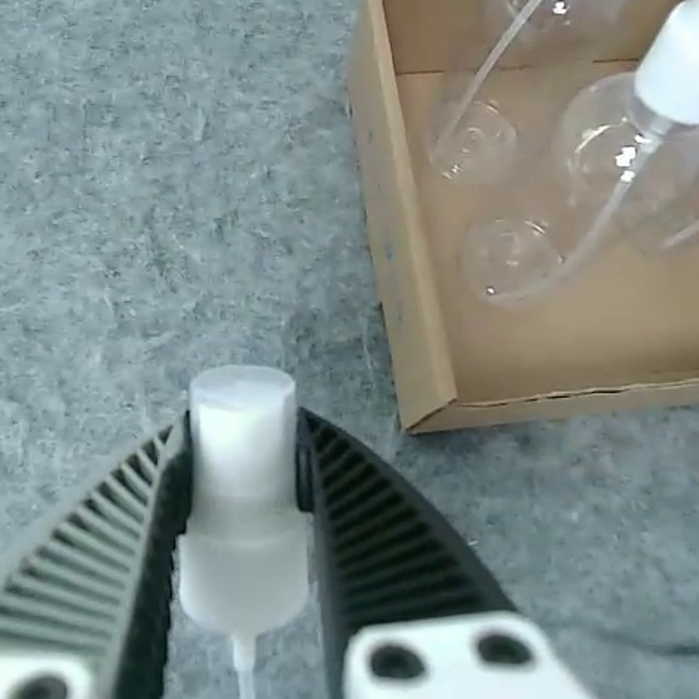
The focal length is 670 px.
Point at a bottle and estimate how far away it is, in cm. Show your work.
Pixel: (629, 152)
Opposite edges: (575, 101), (670, 209)
Size in the image = √((670 − 575)² + (209 − 101)²) = 144 px
Real size ≈ 3.7 cm
Depth = focal length × real size / size in the image = 670 × 3.7 / 144 = 17.2 cm
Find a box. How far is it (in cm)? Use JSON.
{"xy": [643, 333], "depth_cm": 25.1}
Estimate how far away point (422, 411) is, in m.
0.211
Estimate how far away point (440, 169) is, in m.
0.269
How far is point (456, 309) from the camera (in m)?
0.251
